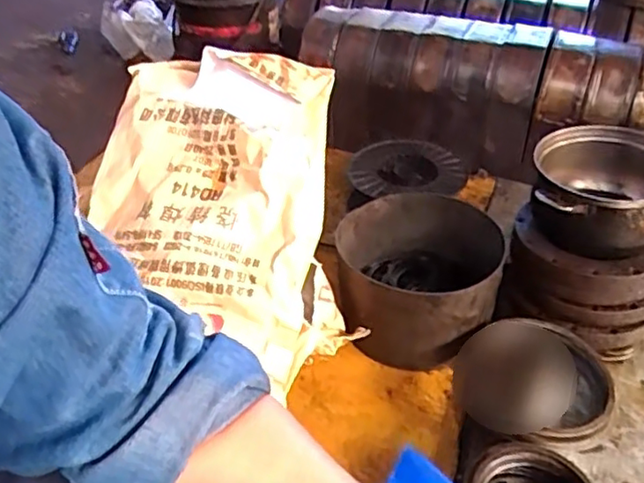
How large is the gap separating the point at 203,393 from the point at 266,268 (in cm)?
52.8

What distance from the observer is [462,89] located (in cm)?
131.8

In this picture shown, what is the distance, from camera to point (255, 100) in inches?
40.91

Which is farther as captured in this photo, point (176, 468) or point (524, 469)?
point (524, 469)

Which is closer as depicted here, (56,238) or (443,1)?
(56,238)

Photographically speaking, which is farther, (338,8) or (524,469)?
(338,8)

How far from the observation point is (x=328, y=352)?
94.3 cm

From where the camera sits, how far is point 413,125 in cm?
140.3

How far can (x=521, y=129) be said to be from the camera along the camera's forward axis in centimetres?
132.3

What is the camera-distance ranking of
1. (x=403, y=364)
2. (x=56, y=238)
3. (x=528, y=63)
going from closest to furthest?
(x=56, y=238) → (x=403, y=364) → (x=528, y=63)

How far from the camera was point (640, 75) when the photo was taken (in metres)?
1.285

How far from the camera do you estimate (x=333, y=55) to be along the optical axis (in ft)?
4.731

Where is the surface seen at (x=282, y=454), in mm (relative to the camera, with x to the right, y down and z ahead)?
(-21, 113, 339)

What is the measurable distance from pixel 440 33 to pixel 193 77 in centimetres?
59.5

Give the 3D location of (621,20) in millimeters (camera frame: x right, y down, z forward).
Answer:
(758, -558, 1578)

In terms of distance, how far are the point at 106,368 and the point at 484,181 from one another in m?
1.153

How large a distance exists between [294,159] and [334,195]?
40.1cm

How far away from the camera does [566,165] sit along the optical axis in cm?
108.3

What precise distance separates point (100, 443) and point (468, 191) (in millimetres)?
1127

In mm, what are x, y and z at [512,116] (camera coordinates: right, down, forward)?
(401, -263, 1323)

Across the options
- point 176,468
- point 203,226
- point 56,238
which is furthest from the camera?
point 203,226

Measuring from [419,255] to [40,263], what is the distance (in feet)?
2.981

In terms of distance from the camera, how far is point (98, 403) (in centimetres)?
31.2
